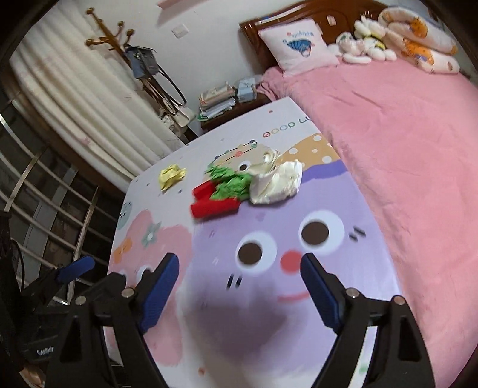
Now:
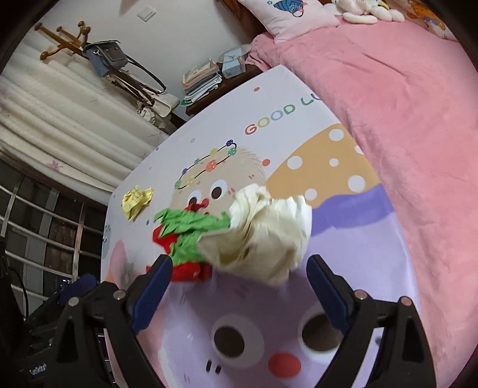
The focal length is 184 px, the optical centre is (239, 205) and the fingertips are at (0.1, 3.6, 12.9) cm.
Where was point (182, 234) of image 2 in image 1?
[225, 179]
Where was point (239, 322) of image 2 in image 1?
[258, 236]
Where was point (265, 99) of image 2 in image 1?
[276, 118]
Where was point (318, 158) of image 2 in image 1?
[306, 148]
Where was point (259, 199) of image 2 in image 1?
[273, 164]
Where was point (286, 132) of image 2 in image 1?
[288, 136]
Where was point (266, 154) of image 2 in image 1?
[276, 147]
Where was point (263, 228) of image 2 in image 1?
[276, 176]
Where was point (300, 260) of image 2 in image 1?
[297, 193]
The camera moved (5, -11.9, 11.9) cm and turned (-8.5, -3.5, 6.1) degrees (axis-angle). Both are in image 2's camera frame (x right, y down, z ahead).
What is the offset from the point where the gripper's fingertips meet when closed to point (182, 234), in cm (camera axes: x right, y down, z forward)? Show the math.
In image 1: (225, 179)
Lens distortion: small
Corrected for the turn = (225, 179) rotated by (8.5, 3.5, -6.1) degrees = (232, 152)
Disparity in y = 152 − 234 = -82 px
Pixels from centre = 152 − 205 = -53 px
Depth = (focal length × move down − pixels from centre × move ahead) ÷ disparity = (184 × (-11.9) − (-53) × 11.9) ÷ (-82) = (-2189.6 − (-630.7)) ÷ (-82) = -1558.9 ÷ (-82) = 19.0 cm
Right of the camera ≈ -6.2 cm
Down from the camera ≈ 3.1 cm
Offset = (right, down, depth) − fingertips = (-6.2, 3.1, 19.0) − (0.1, 3.6, 12.9) = (-6.3, -0.5, 6.1) cm
Between the fingers? no
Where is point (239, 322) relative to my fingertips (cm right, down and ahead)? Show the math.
In image 1: (258, 236)
Lens distortion: too large to triangulate
Depth ≈ 16.3 cm
Right of the camera ≈ 0.0 cm
Down from the camera ≈ 12.2 cm
Offset = (right, down, depth) − fingertips = (0.0, 12.2, 16.3) − (0.1, 3.6, 12.9) = (-0.1, 8.6, 3.4) cm
Between the fingers? no
